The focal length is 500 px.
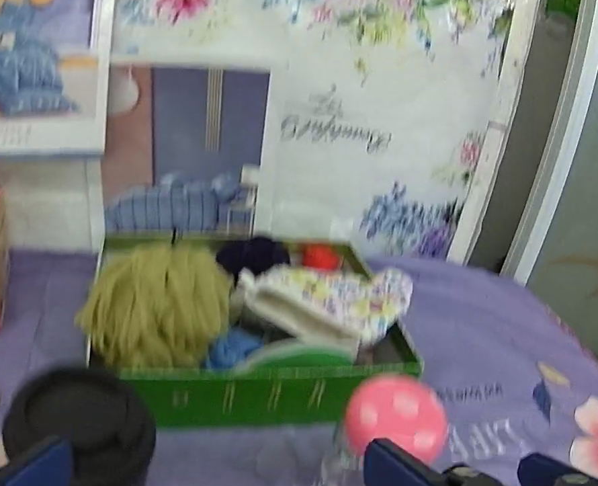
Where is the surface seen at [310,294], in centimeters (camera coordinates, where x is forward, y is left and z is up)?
(41.7, -1.0, -4.3)

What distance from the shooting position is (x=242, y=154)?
1.782 feet

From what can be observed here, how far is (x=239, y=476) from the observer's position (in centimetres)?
35.8

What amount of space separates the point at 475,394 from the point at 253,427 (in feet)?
0.827

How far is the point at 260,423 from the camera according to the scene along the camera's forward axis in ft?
1.336

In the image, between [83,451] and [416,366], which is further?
[416,366]

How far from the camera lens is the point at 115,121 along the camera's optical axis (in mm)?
497

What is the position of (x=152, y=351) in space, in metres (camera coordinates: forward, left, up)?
(0.352, 0.108, -0.079)

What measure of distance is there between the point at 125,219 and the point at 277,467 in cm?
33.6

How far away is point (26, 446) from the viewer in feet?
0.678

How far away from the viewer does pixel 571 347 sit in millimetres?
627

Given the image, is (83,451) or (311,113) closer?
(83,451)

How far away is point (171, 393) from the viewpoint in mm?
361

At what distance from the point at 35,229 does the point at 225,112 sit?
25.9cm

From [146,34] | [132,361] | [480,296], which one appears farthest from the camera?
[480,296]

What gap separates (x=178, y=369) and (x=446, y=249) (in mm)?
479

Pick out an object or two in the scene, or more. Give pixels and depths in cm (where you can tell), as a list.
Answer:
- green box (277, 392): 38.9 cm
- bench (277, 480): 36.4 cm
- big yellow-green yarn ball (156, 304): 35.3 cm
- lid (82, 452)

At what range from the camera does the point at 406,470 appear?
11.4 cm
